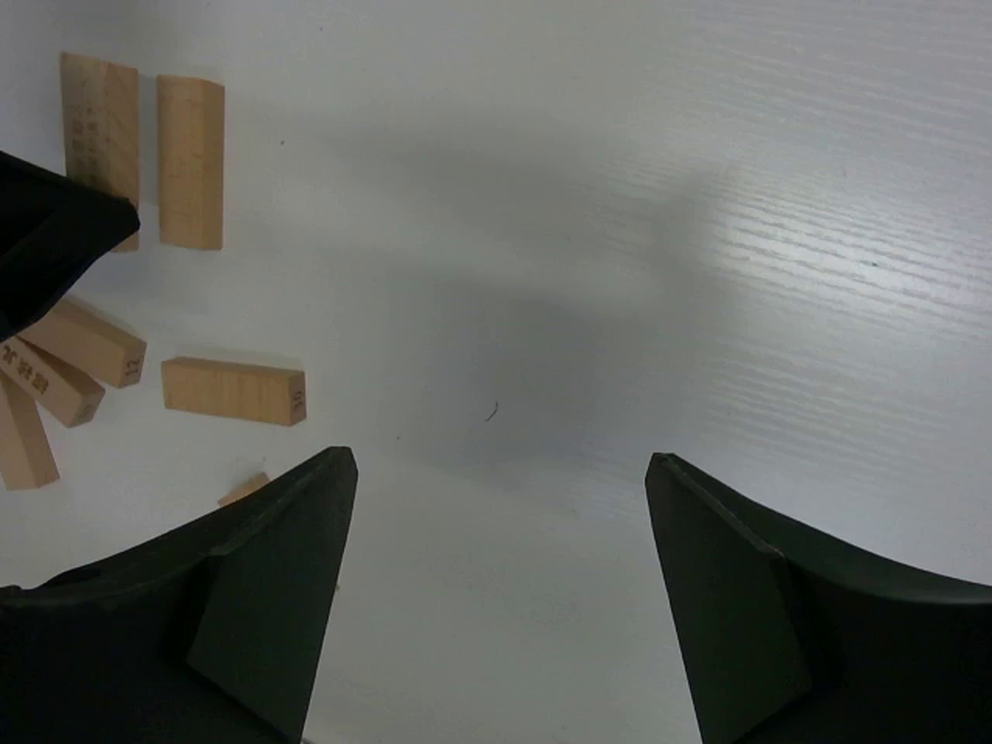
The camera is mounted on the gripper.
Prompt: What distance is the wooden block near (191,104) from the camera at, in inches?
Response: 10.6 in

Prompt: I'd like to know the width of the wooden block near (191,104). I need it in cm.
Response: 2.8 cm

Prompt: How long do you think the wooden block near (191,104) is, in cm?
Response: 7.4 cm

